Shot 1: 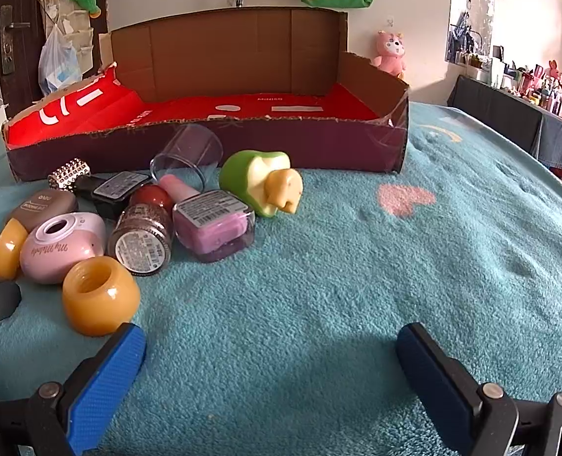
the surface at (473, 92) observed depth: 1.170 m
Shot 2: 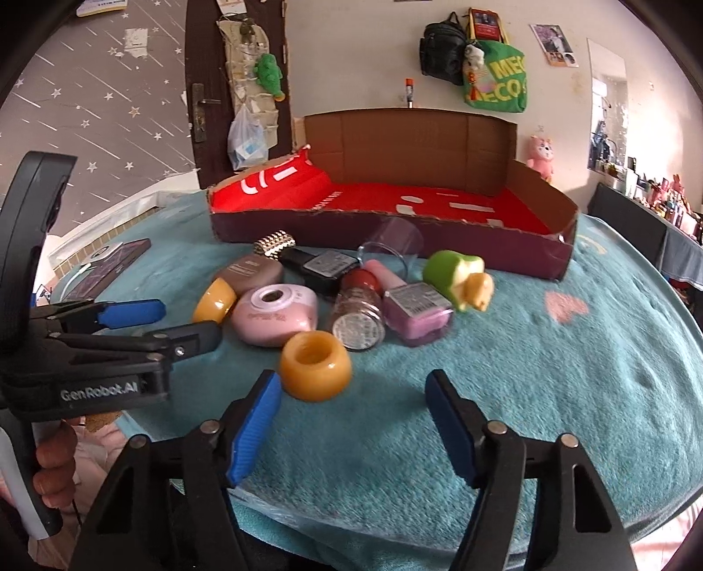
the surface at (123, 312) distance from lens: 0.144 m
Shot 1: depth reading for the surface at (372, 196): 0.200 m
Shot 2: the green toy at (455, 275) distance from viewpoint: 0.151 m
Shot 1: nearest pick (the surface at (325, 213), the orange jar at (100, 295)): the orange jar at (100, 295)
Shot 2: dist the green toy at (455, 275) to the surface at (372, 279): 0.052 m
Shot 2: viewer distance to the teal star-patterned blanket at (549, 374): 0.122 m
